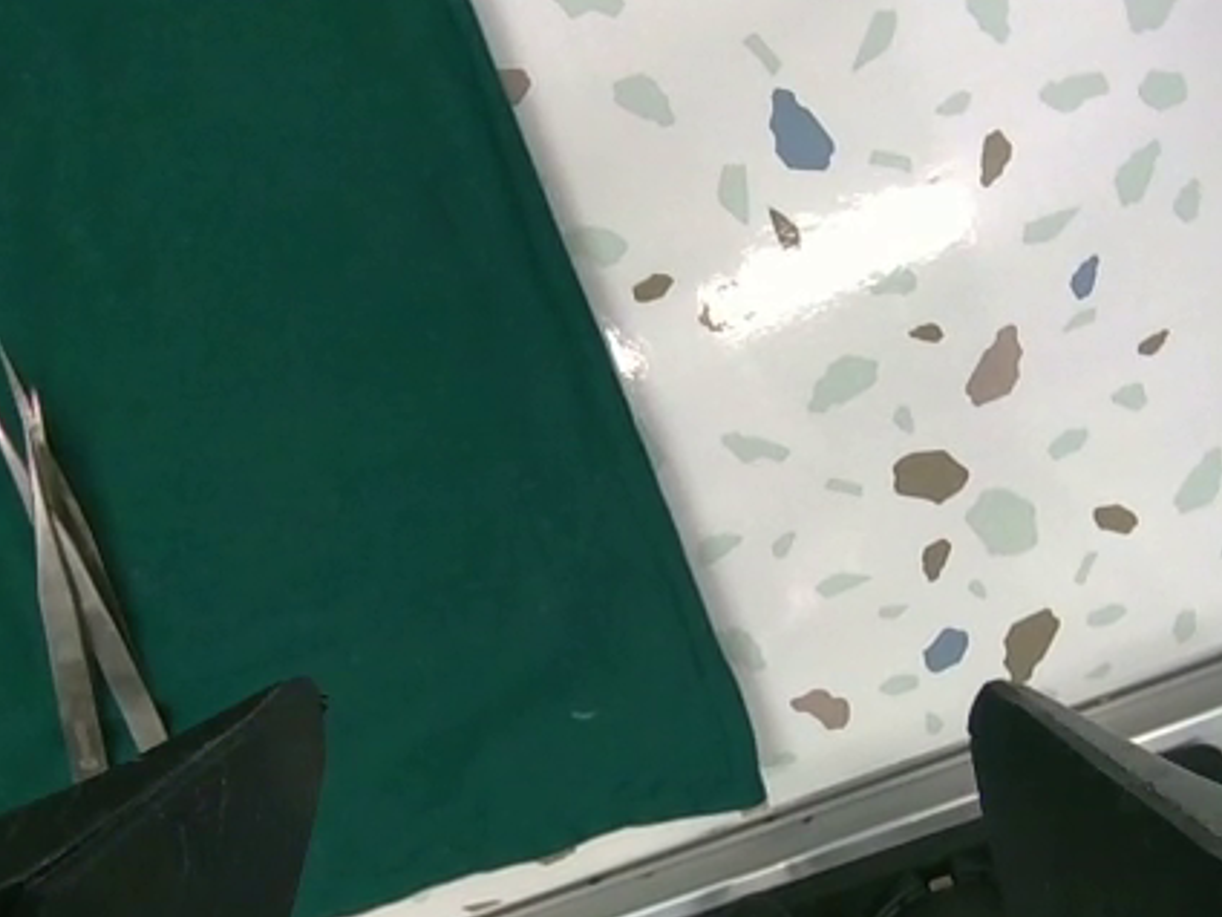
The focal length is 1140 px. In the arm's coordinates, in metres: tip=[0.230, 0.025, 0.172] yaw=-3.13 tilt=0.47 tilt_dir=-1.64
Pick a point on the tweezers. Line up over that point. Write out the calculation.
Tweezers: at (79, 607)
Where the gripper would land: (626, 395)
Offset right in the picture ≈ -0.152 m
Offset up in the picture ≈ -0.058 m
Picture right, in the arm's axes = (cos(yaw), sin(yaw)) = (cos(-3.13), sin(-3.13)) = (-1.000, -0.012)
Picture up, in the arm's axes = (-sin(yaw), cos(yaw)) = (0.012, -1.000)
Move = offset right × picture right + offset up × picture up = -0.152 × (-1.000, -0.012) + (-0.058) × (0.012, -1.000) = (0.151, 0.060) m
Goal = tip + move = (0.230, 0.025) + (0.151, 0.060) = (0.381, 0.085) m
Distance to move = √(0.151² + 0.060²) = 0.162 m
Lined up to begin with (within 0.02 m)? 0.162 ≥ 0.02, so no
